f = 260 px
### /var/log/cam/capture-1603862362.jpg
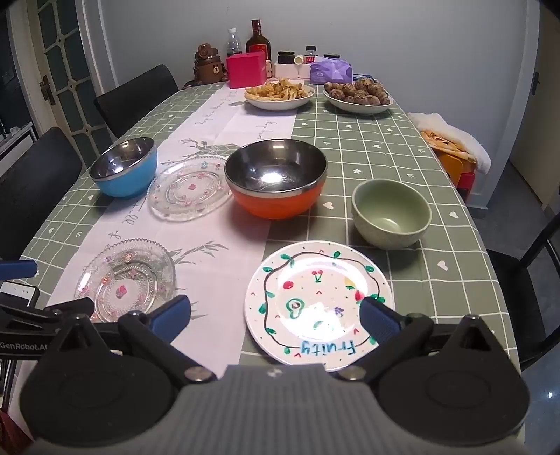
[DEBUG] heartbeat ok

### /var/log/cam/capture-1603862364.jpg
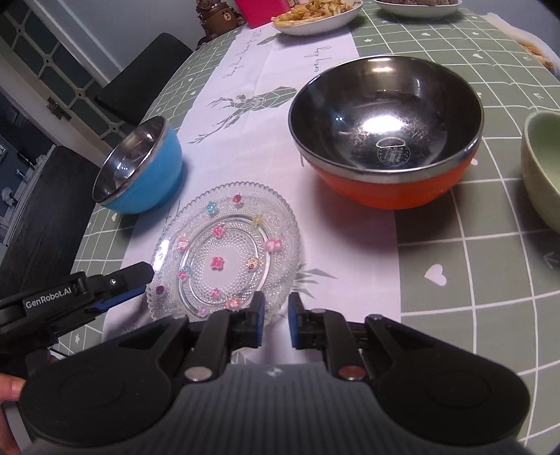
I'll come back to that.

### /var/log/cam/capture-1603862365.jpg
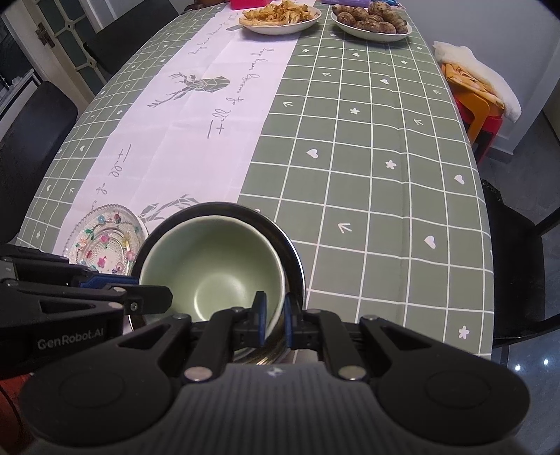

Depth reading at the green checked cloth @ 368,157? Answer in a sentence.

In this image, the depth of the green checked cloth @ 368,157 is roughly 30.8 centimeters.

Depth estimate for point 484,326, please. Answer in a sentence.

The distance from the camera to point 484,326 comes out to 20.7 centimeters.

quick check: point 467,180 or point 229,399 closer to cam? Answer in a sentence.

Between point 467,180 and point 229,399, the one that comes first in depth is point 229,399.

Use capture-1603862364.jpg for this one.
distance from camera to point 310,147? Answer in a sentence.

Seen from the camera, point 310,147 lies at a depth of 15.9 centimeters.

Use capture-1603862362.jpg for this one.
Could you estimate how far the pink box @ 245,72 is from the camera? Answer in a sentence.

From where the picture was taken, the pink box @ 245,72 is about 78.6 centimeters away.

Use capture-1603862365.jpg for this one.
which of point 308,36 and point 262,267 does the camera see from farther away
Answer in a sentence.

Measured from the camera, the farther of point 308,36 and point 262,267 is point 308,36.

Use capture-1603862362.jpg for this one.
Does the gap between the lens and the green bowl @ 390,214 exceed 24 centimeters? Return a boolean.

true

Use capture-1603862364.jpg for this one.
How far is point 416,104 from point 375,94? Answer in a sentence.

Measured point to point, point 416,104 and point 375,94 are 3.5 centimeters apart.

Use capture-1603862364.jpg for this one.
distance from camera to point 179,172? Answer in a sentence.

Seen from the camera, point 179,172 lies at a depth of 28.9 centimeters.

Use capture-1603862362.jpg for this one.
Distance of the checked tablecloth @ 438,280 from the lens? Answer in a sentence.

The picture puts the checked tablecloth @ 438,280 at a depth of 26.8 centimeters.

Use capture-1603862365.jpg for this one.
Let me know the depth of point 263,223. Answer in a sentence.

Along the camera's viewing axis, point 263,223 is 16.1 centimeters out.

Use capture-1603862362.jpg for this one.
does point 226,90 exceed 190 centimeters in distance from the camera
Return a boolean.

false

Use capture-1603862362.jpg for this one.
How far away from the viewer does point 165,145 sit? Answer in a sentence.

From the lens, point 165,145 is about 54.1 centimeters away.

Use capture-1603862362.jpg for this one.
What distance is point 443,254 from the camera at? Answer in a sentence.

The picture puts point 443,254 at a depth of 29.3 centimeters.

